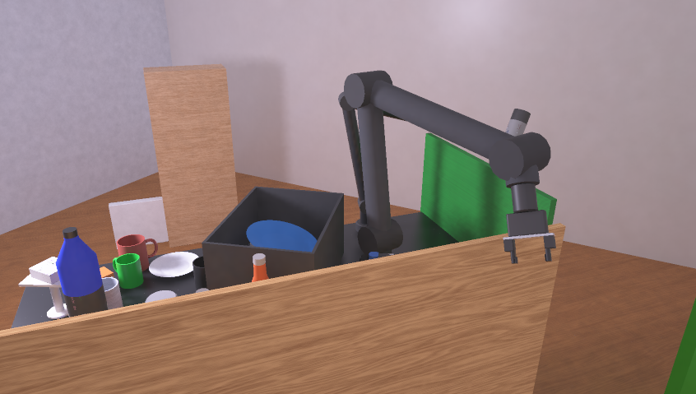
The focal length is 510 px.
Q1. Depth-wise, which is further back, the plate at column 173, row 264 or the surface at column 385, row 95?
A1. The plate at column 173, row 264.

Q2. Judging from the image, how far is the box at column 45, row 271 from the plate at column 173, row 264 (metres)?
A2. 0.39 m.

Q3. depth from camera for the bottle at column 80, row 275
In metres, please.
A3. 1.18 m.

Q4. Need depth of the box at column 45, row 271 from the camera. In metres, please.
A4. 1.32 m.

